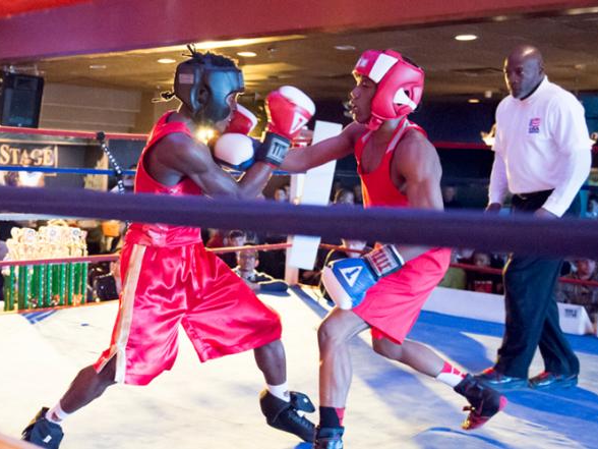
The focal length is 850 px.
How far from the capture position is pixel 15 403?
7.68ft

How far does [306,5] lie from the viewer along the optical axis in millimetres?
5192

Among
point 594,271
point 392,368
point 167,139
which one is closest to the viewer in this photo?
point 167,139

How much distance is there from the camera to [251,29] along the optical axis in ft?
18.2

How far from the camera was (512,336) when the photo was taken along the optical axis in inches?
108

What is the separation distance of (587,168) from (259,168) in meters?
1.14

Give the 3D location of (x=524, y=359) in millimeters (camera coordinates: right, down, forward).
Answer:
(718, 431, 2725)

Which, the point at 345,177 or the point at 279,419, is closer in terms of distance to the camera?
the point at 279,419

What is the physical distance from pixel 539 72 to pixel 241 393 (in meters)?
1.32

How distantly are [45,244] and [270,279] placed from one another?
121 centimetres

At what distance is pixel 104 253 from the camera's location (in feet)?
28.6

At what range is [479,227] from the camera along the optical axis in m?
0.52

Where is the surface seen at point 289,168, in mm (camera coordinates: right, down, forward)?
(-25, -147, 2236)

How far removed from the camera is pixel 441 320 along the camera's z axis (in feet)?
12.7

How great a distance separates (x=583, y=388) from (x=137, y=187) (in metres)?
1.66

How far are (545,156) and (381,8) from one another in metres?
2.37

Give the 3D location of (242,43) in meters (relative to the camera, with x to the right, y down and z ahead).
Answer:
(-0.50, -1.60, 7.53)

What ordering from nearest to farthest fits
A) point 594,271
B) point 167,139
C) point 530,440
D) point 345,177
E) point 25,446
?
point 25,446 < point 167,139 < point 530,440 < point 594,271 < point 345,177

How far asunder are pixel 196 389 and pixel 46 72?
8.86m

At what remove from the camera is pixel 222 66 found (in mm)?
1981

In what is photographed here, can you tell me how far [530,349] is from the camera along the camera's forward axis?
8.93 ft

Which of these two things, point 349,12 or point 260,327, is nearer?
point 260,327
